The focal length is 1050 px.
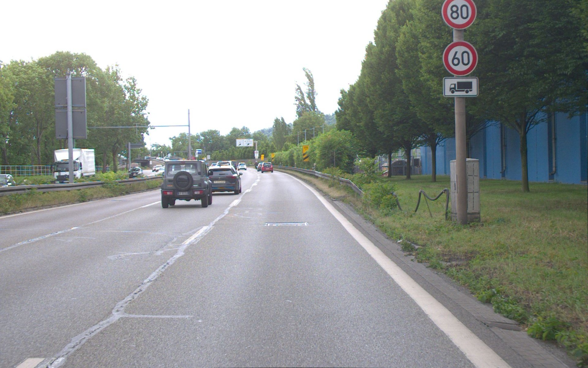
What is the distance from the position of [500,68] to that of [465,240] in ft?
50.4

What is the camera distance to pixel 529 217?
25431 millimetres

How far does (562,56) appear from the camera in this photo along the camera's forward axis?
29.7m

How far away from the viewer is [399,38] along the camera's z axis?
6554 centimetres

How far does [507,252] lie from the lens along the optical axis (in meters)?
17.0

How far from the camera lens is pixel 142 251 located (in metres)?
18.7

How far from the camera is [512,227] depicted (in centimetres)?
2221

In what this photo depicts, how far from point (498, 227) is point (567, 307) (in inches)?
472

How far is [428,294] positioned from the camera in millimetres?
12629

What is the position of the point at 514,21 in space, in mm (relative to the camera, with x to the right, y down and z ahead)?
(5952, -4234, 28134)

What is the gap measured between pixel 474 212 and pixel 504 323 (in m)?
12.0

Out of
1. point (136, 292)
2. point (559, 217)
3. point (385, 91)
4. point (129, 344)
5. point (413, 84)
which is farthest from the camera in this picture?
point (385, 91)

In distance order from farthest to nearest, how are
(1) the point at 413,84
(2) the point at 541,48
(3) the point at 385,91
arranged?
(3) the point at 385,91 > (1) the point at 413,84 > (2) the point at 541,48

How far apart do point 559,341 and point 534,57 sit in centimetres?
2402

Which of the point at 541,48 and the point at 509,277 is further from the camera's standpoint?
the point at 541,48

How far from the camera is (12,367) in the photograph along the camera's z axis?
26.1 ft

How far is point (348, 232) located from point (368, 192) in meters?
12.9

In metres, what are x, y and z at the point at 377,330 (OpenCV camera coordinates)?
(0.79, 1.39, 9.77)

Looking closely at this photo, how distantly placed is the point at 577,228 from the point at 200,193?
56.4 ft

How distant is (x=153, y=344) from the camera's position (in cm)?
910

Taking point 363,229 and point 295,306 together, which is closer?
point 295,306

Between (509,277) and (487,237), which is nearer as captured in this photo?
(509,277)

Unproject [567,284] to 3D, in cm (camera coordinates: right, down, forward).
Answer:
(317, 119, 1212)
